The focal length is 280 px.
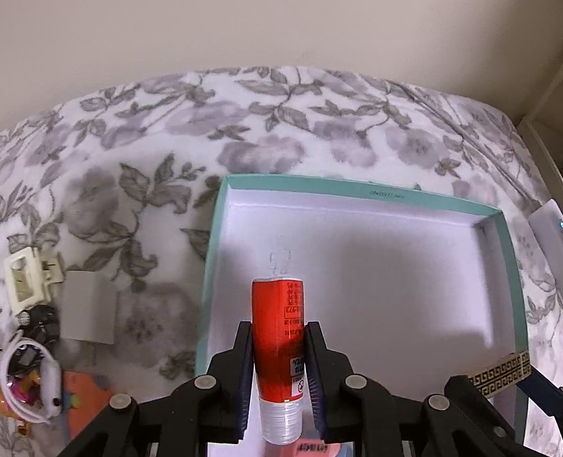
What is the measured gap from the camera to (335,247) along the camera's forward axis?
0.188m

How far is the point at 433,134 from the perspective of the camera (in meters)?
0.261

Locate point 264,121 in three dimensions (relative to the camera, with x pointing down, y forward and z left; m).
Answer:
(-0.101, 0.247, 0.016)

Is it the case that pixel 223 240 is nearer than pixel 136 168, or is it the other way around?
pixel 223 240

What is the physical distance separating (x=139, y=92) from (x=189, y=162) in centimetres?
15.4

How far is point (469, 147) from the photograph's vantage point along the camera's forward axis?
0.260 meters

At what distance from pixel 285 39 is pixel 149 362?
355 millimetres

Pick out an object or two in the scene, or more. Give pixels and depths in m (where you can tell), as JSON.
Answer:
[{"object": "cream clip", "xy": [25, 281]}, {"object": "white cable", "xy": [34, 378]}, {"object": "grey block", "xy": [90, 313], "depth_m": 0.126}, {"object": "clear cap", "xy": [281, 423]}, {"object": "floral blanket", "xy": [259, 130], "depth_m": 0.240}]

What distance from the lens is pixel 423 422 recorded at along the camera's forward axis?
56 millimetres

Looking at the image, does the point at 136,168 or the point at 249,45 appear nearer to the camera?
the point at 136,168

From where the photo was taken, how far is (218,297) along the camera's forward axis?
0.168 m

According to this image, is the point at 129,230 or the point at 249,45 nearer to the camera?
the point at 129,230

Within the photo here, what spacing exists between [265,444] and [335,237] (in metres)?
0.145

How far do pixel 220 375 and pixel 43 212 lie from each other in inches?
9.69

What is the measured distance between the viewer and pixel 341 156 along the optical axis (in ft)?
0.759

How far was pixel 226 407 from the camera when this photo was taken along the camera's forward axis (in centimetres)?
6.5

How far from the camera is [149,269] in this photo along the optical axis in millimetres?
177

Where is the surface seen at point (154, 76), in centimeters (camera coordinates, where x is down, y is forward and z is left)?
(-20.1, 29.1, 16.0)
